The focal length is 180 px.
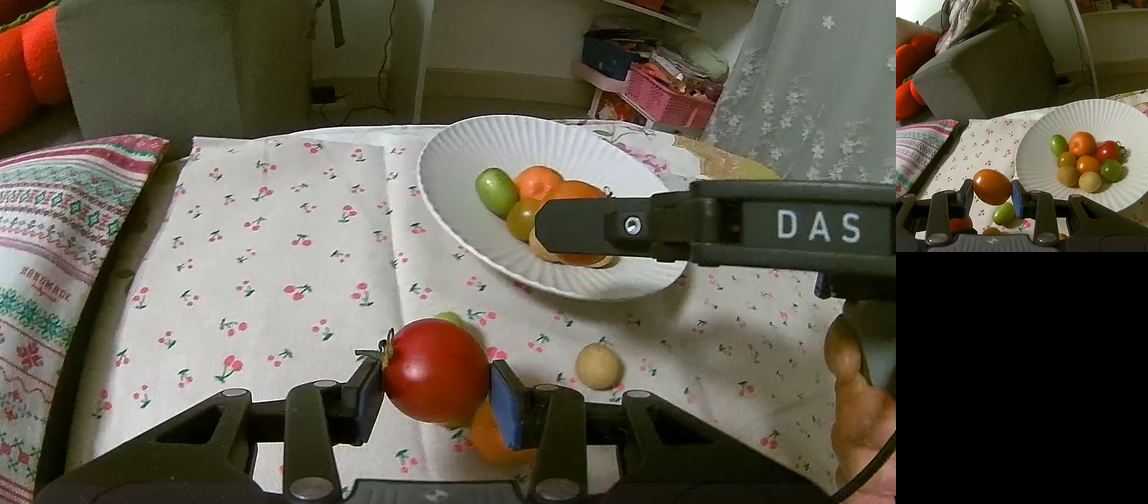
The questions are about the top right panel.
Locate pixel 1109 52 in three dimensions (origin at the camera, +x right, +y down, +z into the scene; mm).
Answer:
(583, -477, 1029)

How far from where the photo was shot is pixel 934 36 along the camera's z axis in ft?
2.252

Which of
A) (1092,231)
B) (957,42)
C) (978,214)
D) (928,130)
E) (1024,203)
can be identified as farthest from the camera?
(957,42)

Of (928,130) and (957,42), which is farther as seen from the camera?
(957,42)

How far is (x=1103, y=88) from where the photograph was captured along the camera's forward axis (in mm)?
1028

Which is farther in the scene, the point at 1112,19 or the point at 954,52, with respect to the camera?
the point at 1112,19

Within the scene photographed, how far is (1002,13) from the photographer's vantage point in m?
0.635

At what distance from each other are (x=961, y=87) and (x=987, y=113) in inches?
3.67

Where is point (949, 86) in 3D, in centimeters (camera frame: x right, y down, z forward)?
(-17.2, -9.9, 41.3)

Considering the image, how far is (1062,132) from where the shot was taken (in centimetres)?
30.4

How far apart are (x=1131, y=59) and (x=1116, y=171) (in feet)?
3.713

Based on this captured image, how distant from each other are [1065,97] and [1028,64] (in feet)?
1.486

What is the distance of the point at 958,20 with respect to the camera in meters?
0.575

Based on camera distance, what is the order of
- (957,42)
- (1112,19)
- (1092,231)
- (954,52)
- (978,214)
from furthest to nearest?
(1112,19)
(957,42)
(954,52)
(978,214)
(1092,231)

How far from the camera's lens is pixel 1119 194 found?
17.7 centimetres

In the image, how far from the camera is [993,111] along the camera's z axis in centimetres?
46.7

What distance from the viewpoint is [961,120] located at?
0.479m

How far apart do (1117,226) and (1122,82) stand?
1170 millimetres

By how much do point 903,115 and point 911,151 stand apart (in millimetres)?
258

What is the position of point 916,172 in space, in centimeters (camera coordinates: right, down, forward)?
(-22.8, 9.9, 34.2)

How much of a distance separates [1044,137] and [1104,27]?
1.012m

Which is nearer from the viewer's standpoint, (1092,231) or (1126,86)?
(1092,231)

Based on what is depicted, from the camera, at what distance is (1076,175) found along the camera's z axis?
0.711 feet
